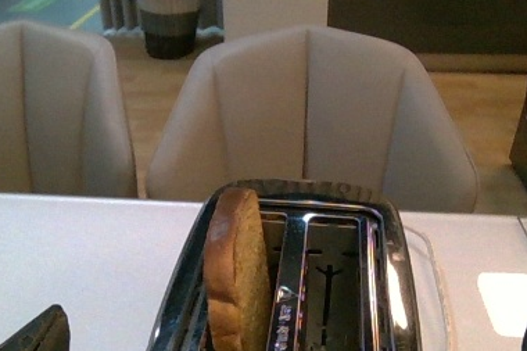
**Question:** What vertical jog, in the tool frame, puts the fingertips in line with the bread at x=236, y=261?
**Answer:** down 0.121 m

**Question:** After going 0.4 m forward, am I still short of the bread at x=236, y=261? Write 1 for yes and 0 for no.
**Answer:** 0

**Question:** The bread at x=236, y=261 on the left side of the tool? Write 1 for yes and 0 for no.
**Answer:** 1

